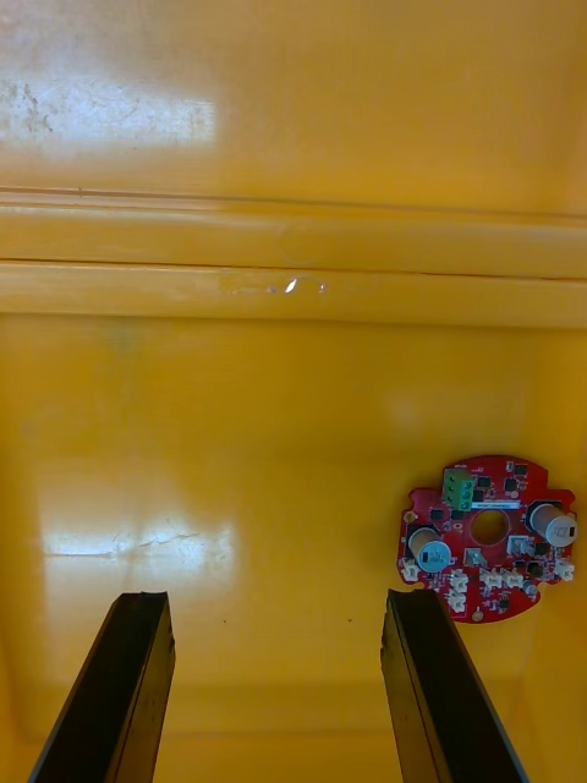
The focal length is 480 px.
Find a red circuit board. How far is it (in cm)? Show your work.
Pixel: (513, 487)
Edges: (400, 535), (547, 542)
Size in the image = √((547 - 400)² + (542 - 535)²) = 147 px
Actual size ≈ 7.4 cm
Distance from the camera = focal length · actual size / size in the image = 480 · 7.4 / 147 = 24.2 cm
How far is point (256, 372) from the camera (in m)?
0.217
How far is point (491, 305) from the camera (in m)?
0.146
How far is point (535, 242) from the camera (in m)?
0.140
